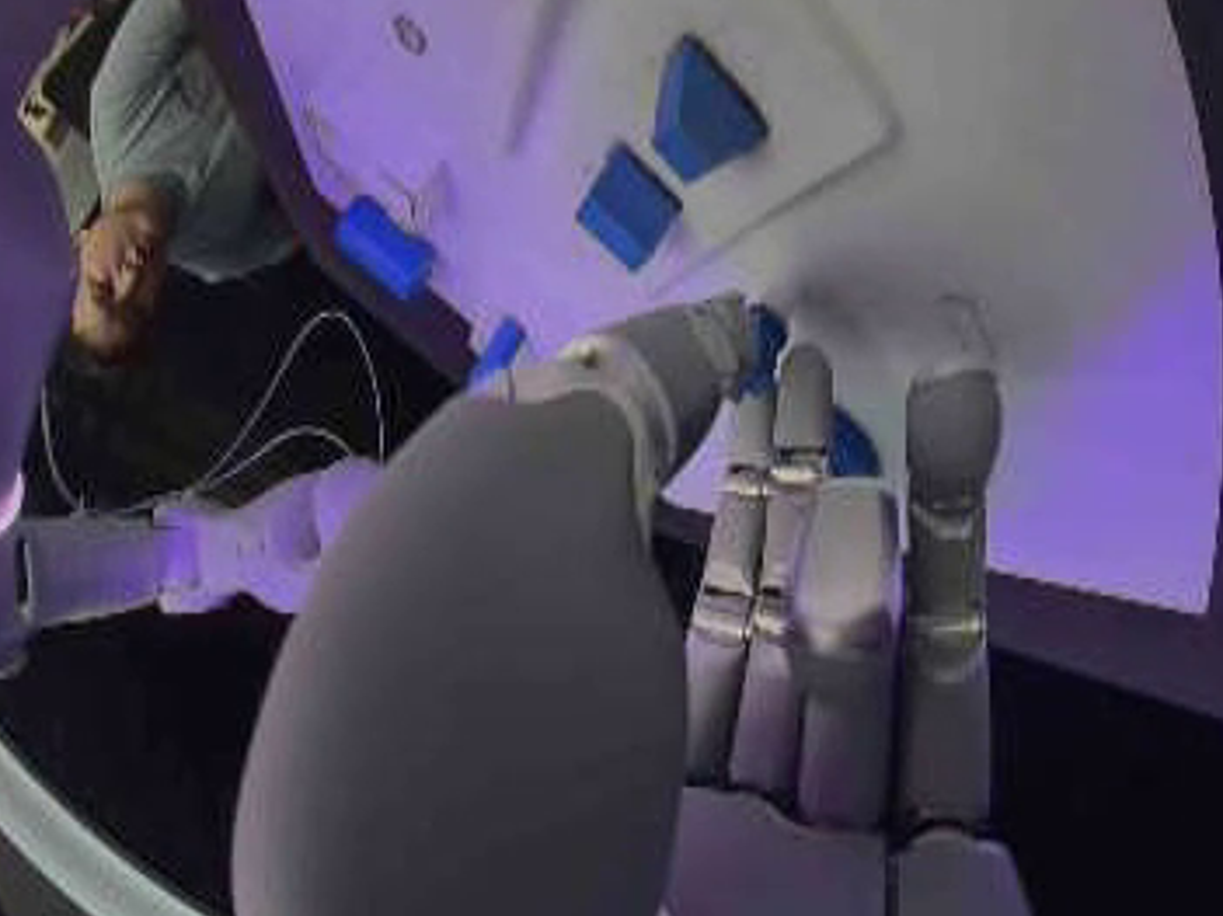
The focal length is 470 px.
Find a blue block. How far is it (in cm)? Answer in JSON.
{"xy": [705, 116], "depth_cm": 7.7}
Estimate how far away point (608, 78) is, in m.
0.098
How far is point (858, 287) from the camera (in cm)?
11.1
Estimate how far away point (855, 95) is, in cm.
6.6
